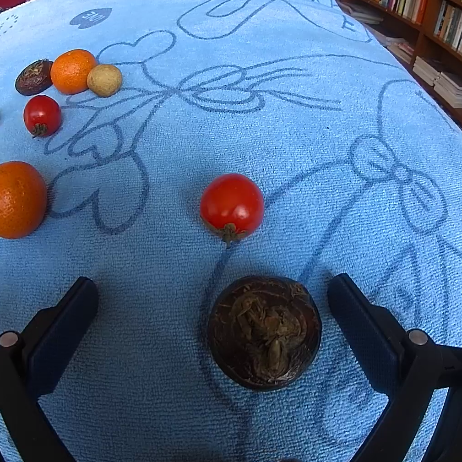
If the screen darkens row by row starting at the top, which of the dark wrinkled fruit at (x=264, y=324) or the red tomato at (x=231, y=204) goes dark first?
The red tomato
Cutting away the image from the bottom up, is the red tomato at (x=231, y=204) gone before the dark wrinkled fruit at (x=264, y=324)?
No
